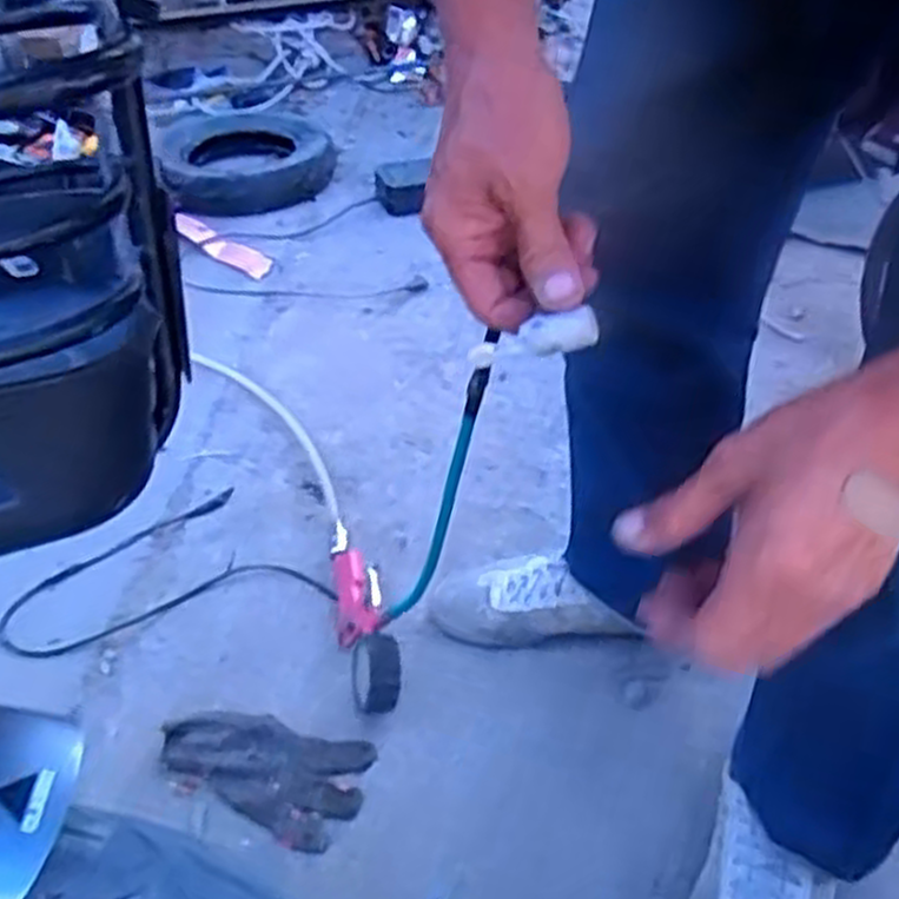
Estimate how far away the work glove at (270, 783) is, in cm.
83.6
